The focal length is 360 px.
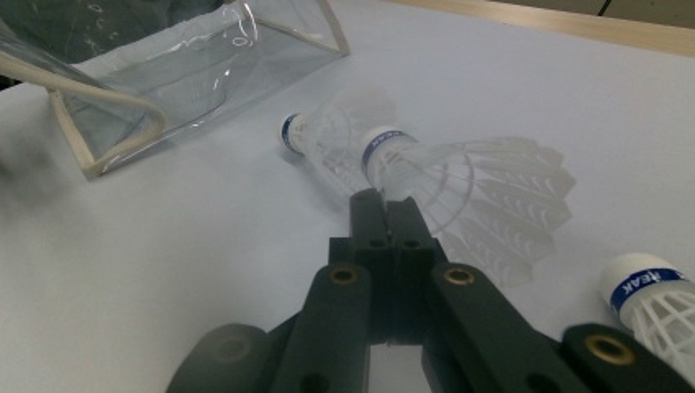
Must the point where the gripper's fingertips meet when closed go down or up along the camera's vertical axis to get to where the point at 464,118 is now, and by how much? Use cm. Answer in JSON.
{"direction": "up", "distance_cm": 6.0}

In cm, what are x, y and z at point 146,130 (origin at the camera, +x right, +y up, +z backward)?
(-15.6, 5.1, -27.5)

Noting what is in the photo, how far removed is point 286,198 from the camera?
218mm

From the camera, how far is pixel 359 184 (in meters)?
0.167

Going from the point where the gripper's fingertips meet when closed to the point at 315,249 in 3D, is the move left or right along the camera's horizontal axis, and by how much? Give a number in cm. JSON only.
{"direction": "left", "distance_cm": 2.5}

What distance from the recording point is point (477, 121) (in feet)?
0.792

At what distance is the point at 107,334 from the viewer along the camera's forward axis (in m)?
0.170

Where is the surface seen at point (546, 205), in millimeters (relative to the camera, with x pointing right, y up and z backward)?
(74, -4, -131)

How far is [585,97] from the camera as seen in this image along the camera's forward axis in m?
0.242

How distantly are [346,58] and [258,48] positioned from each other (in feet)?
0.367

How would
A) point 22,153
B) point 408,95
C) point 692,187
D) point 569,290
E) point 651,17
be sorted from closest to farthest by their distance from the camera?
point 569,290 < point 692,187 < point 408,95 < point 22,153 < point 651,17

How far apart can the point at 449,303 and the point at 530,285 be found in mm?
108

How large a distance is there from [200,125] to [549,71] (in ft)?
0.918

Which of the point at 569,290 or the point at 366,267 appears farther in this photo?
the point at 569,290

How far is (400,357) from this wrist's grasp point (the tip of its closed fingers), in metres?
0.067

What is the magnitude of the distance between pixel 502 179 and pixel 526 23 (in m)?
0.329

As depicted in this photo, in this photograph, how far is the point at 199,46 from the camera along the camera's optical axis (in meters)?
0.422

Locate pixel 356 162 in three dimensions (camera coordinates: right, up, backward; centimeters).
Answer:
(0.4, 1.6, -16.9)

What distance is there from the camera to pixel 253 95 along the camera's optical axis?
1.037ft

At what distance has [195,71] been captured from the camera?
0.372m

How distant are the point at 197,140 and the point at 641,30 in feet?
1.354

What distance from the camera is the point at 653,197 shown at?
17.7cm

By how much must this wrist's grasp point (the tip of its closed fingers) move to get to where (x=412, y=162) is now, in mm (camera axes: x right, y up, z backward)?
(16, 19, -23)

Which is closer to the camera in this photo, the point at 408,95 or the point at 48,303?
the point at 48,303

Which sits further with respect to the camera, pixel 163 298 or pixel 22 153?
pixel 22 153

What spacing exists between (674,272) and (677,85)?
18.3 cm

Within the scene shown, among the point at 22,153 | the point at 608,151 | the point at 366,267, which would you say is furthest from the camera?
the point at 22,153
